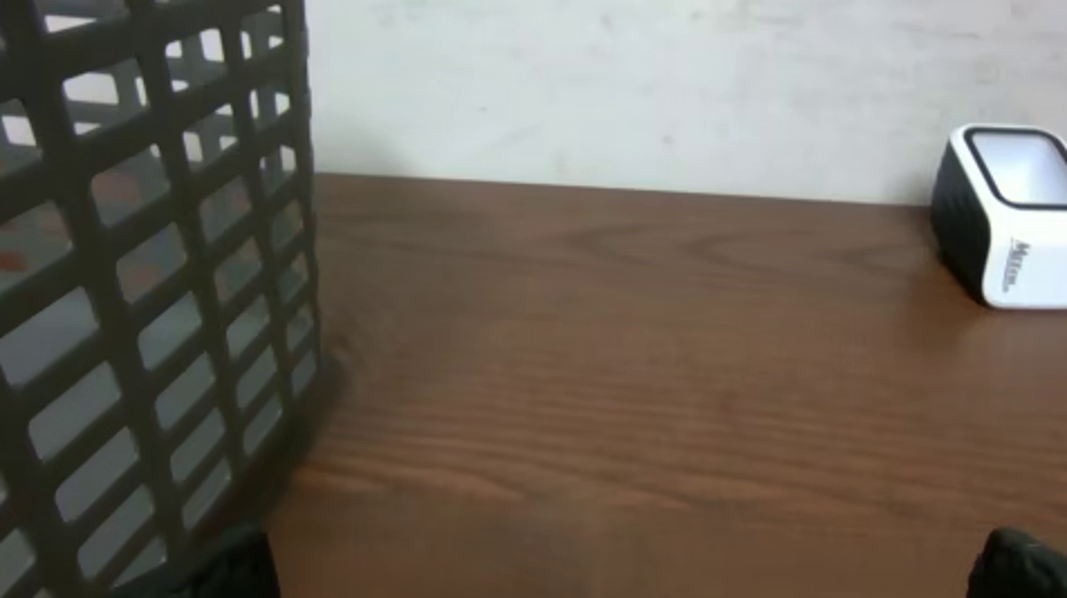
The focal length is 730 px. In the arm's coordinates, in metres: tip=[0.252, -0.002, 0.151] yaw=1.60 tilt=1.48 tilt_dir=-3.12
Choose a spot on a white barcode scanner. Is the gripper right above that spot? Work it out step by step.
White barcode scanner: pixel (1023, 218)
Where the gripper would land: below the image
Offset right in the image ~ 0.248 m
Offset up in the image ~ 0.340 m
Image right, in the arm's axes = (cos(yaw), sin(yaw)) = (cos(1.60), sin(1.60)) = (-0.029, 1.000)
Image up, in the arm's axes = (-sin(yaw), cos(yaw)) = (-1.000, -0.029)
Move = offset right * image right + offset up * image up = 0.248 * (-0.029, 1.000) + 0.340 * (-1.000, -0.029) = (-0.347, 0.238) m
New position = tip + move = (0.252, -0.002) + (-0.347, 0.238) = (-0.095, 0.236) m
Distance to move = sqrt((-0.347)**2 + 0.238**2) = 0.421 m
Lined up (within 0.02 m)? 0.421 >= 0.02, so no
